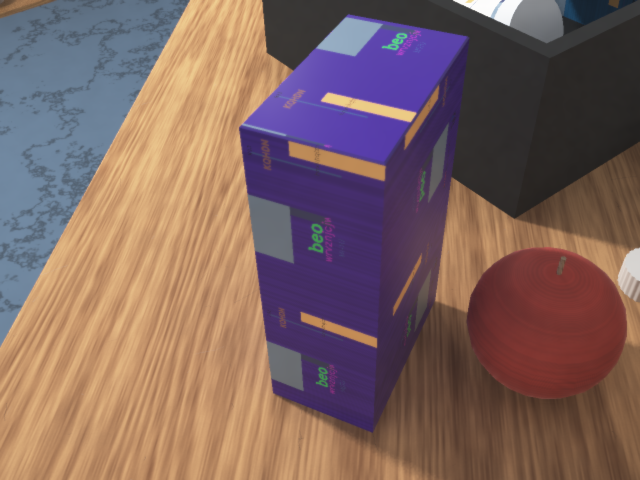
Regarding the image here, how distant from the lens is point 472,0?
1.593ft

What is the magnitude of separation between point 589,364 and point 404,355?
9.5cm

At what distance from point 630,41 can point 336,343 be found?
27.9cm

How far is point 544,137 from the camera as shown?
1.416ft

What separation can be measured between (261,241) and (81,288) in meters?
0.190

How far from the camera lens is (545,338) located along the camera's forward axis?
1.048 feet

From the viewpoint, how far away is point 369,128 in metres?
0.250

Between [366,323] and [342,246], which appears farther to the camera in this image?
[366,323]

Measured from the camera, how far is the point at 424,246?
33.8 cm

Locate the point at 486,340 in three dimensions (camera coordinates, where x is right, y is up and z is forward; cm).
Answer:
(8.2, -4.9, 33.9)

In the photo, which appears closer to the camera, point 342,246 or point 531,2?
point 342,246

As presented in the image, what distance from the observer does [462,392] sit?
1.210 ft

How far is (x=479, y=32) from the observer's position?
0.419 meters

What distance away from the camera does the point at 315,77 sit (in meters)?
0.277

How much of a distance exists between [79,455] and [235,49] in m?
0.420

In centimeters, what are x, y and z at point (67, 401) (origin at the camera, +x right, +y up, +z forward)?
(-13.6, -8.7, 37.1)

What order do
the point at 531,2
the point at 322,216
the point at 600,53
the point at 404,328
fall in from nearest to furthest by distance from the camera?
the point at 322,216, the point at 404,328, the point at 600,53, the point at 531,2
